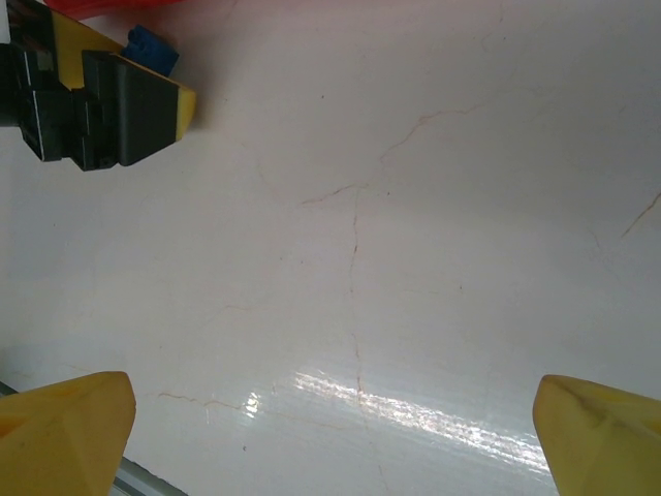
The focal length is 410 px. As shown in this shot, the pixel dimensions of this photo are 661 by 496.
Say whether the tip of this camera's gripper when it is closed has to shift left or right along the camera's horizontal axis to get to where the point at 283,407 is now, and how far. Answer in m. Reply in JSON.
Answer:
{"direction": "left", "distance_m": 0.029}

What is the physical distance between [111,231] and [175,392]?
0.475 ft

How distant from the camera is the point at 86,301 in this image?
35.9 centimetres

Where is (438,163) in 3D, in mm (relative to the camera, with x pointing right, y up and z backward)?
(55, 42, -202)

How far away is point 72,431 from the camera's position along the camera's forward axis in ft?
0.242

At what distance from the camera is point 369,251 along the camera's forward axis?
0.221 meters

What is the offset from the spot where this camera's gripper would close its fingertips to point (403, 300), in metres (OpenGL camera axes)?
(0.037, 0.007, -0.117)

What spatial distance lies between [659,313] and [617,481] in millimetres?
121

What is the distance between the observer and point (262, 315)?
0.257 metres

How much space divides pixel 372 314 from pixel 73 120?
199 millimetres

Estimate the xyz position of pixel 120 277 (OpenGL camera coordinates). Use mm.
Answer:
(-172, -24, -333)

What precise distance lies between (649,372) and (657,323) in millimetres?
20

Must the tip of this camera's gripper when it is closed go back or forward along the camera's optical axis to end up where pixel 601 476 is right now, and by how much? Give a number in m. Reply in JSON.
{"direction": "back", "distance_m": 0.022}

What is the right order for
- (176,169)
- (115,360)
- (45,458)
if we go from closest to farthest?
(45,458) < (176,169) < (115,360)

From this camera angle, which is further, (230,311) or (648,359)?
(230,311)

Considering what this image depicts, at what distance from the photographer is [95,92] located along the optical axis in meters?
0.217

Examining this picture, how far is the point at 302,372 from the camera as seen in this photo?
24.3 cm

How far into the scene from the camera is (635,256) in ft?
0.530

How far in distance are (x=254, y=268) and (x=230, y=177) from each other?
0.064 metres

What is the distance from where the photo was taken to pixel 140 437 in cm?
32.1

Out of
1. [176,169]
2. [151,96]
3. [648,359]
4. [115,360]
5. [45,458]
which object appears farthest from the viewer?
[115,360]

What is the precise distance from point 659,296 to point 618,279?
0.048 ft

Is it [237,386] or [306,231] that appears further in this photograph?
[237,386]

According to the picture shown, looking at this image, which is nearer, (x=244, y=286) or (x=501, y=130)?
(x=501, y=130)

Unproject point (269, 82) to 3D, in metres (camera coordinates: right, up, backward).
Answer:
(-0.038, 0.105, -0.255)

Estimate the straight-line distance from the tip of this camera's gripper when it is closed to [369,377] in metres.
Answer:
0.133

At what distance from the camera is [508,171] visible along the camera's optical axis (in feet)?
0.608
